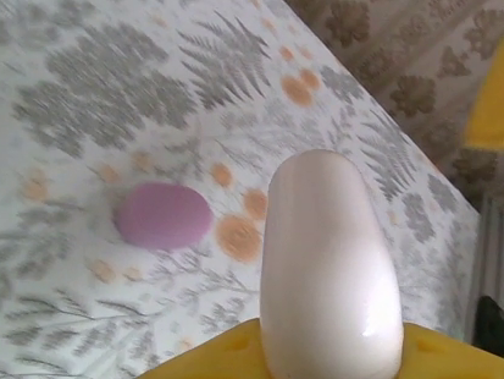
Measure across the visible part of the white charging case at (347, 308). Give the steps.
True size: about 2.0 cm
Edge pixels: (260, 308), (400, 308)
Size in pixels = 400 - 260 = 140 px
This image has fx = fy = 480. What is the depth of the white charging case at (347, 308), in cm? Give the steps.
Distance from the camera = focal length * true size / size in pixels = 480 * 2.0 / 140 = 6.9 cm
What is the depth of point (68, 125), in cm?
31.6
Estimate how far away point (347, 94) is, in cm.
60.1
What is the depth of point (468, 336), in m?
0.502
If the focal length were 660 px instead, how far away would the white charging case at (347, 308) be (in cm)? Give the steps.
Distance from the camera = focal length * true size / size in pixels = 660 * 2.0 / 140 = 9.4 cm
